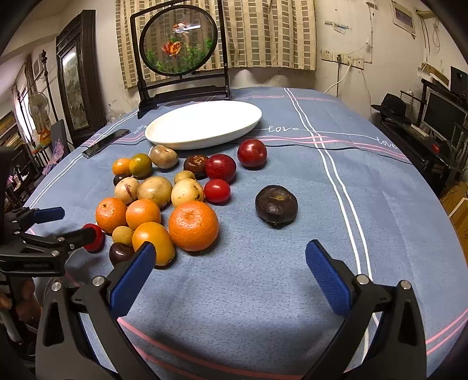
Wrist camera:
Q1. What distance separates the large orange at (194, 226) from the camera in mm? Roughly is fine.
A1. roughly 142 millimeters

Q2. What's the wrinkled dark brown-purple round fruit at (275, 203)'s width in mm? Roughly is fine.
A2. roughly 45 millimeters

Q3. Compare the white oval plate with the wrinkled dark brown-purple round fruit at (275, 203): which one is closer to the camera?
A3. the wrinkled dark brown-purple round fruit

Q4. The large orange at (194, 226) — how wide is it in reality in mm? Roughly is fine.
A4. roughly 43 millimeters

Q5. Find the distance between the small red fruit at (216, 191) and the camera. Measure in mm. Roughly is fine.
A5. roughly 195 millimeters

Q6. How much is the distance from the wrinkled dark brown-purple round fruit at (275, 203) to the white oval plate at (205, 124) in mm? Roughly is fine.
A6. roughly 295 millimeters

